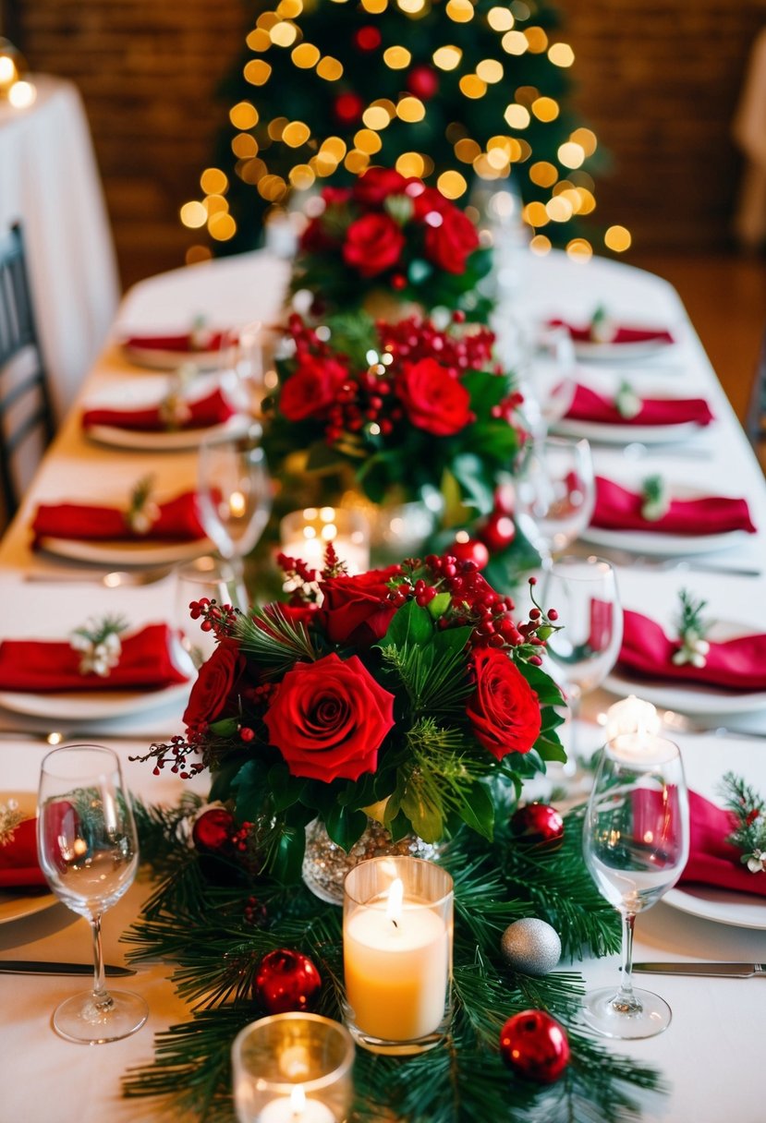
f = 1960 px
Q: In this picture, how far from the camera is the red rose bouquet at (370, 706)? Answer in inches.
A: 55.4
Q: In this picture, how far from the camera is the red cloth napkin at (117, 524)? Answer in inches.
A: 91.2
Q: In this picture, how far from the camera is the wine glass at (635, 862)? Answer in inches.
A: 57.8
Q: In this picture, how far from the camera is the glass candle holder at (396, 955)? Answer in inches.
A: 55.5
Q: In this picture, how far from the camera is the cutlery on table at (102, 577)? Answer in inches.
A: 87.7
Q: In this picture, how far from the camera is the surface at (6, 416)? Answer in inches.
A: 114.1
